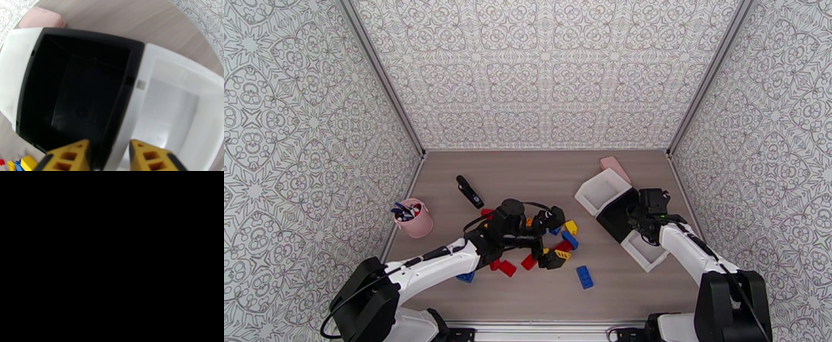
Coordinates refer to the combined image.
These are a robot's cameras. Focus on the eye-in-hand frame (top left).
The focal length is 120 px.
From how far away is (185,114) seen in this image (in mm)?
144

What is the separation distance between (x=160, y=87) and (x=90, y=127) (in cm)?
11.5

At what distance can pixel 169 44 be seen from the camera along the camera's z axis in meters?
0.16

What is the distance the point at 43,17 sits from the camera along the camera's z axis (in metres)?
0.18

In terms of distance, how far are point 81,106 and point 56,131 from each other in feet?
0.22

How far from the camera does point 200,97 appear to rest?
0.460ft

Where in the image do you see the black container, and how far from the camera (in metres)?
(84, 33), 0.097 metres

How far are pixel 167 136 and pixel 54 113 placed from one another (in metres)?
0.18

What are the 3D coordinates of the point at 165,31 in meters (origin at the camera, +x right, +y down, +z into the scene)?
(0.091, -0.092, 0.161)

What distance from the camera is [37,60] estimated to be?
0.358ft

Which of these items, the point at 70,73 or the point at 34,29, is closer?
the point at 34,29

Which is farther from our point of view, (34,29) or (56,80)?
(56,80)

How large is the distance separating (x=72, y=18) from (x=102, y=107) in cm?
18.3

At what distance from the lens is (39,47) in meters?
0.10

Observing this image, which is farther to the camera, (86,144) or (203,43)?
(203,43)

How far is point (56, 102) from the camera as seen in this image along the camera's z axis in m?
0.17

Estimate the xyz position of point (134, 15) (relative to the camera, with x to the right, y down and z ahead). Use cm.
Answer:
(4.1, -12.4, 17.4)

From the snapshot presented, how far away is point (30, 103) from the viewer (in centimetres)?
11.4
